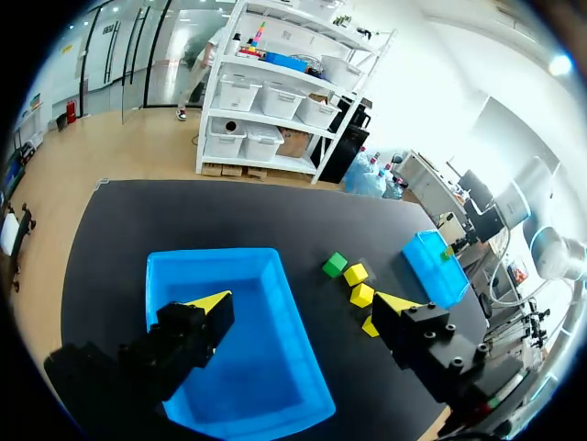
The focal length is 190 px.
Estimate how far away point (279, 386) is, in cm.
18.8
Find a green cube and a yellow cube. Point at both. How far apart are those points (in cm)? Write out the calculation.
Green cube: at (335, 265), depth ~ 33.4 cm
Yellow cube: at (361, 298), depth ~ 30.8 cm
Offset across the image ~ 7.1 cm
Depth offset = 33.4 - 30.8 = 2.6 cm
Straight-line distance = sqrt(offset across the image**2 + depth offset**2) = sqrt(7.1**2 + 2.6**2) = 7.6 cm
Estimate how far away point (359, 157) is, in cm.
185.4
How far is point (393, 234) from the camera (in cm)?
53.8
